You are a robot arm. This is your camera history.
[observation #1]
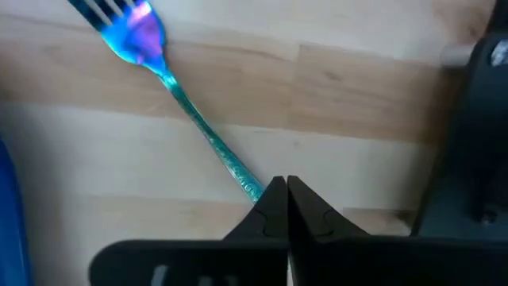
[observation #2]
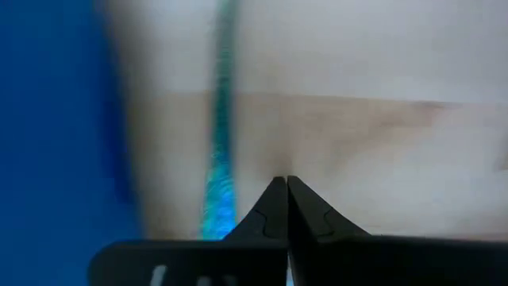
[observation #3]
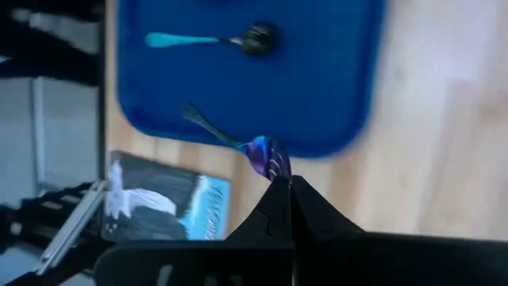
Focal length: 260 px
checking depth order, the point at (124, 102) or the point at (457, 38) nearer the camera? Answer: The point at (457, 38)
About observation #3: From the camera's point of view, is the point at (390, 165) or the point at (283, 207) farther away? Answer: The point at (390, 165)
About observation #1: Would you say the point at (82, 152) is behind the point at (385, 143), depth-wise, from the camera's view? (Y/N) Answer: N
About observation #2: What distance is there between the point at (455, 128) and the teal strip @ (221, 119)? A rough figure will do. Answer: 11 cm
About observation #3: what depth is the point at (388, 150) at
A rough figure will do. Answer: 30 cm
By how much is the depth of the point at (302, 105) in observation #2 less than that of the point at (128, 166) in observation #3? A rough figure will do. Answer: 31 cm
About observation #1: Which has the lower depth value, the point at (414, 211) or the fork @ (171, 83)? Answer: The fork @ (171, 83)
